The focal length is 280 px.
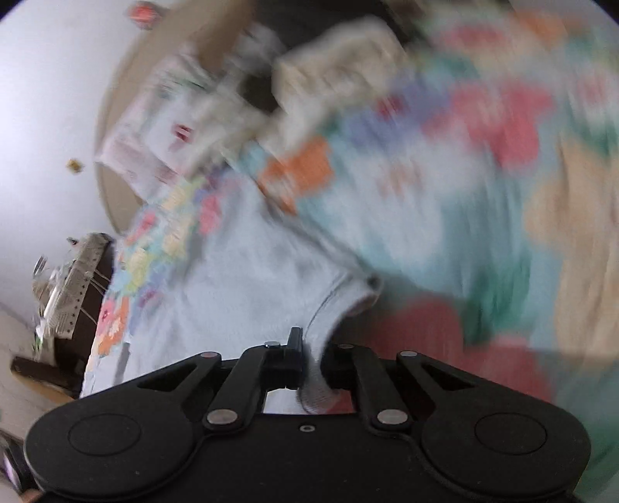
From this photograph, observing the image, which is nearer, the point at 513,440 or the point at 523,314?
the point at 513,440

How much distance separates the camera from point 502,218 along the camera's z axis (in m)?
0.127

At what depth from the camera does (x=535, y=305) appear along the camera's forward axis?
101 millimetres

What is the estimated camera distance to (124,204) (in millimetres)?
1230

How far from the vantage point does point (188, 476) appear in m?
0.038

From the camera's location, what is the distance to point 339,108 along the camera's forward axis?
290 mm

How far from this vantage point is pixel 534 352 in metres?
0.094

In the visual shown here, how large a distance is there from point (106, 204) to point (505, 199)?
1623 millimetres

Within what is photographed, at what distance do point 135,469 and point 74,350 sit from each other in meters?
1.967

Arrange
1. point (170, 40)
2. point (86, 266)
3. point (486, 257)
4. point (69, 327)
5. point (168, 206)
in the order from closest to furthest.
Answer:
point (486, 257)
point (168, 206)
point (170, 40)
point (69, 327)
point (86, 266)

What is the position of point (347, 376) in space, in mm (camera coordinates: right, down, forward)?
(13, 35, 90)

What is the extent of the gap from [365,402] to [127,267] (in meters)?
0.777

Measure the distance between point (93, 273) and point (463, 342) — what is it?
5.543 feet

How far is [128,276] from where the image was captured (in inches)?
24.23

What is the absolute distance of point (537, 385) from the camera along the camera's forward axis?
0.283 ft

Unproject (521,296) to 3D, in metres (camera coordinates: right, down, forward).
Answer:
(0.102, 0.013, 0.108)

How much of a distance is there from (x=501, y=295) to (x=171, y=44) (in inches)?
46.15

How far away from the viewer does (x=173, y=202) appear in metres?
0.604

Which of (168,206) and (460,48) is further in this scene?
(168,206)

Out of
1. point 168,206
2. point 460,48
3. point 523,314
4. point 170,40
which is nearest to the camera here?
point 523,314

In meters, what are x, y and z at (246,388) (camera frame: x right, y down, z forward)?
(-0.016, 0.031, 0.069)

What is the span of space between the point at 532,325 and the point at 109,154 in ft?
4.544

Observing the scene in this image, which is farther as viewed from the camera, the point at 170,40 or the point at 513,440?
the point at 170,40
